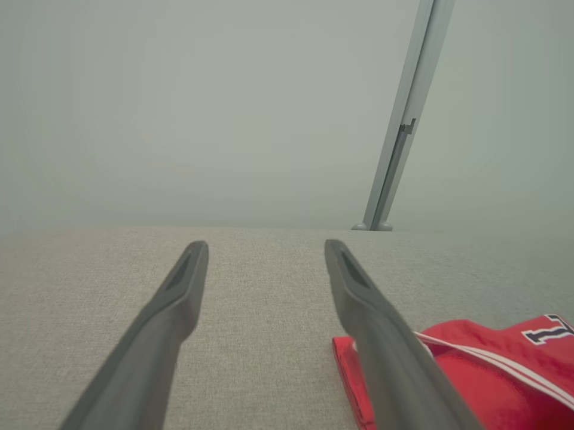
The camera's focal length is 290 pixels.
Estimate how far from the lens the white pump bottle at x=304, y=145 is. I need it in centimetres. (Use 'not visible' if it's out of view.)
not visible
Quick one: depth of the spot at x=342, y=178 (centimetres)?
69.9
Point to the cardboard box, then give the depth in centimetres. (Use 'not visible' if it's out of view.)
not visible
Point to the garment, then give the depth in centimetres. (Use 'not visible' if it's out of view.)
x=516, y=369, 17.3 centimeters
